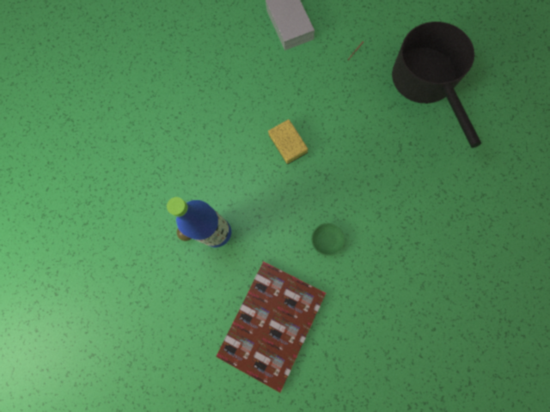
the book at pixel (x=271, y=326)/the pot at pixel (x=436, y=63) farther from lens: The pot.
point (x=473, y=130)/the sponge at pixel (x=288, y=142) farther from lens: The sponge at pixel (x=288, y=142).
point (x=271, y=270) or point (x=174, y=102) nearer camera: Point (x=271, y=270).
farthest of point (x=273, y=362) and point (x=91, y=172): Point (x=91, y=172).
distance the sponge at pixel (x=288, y=142) to the bowl at pixel (x=327, y=239): 26.1 centimeters.
Euclidean the pot at pixel (x=436, y=63)–the book at pixel (x=271, y=326): 79.2 centimeters.
Euclidean distance point (x=180, y=268) to point (x=233, y=334): 20.4 centimeters.
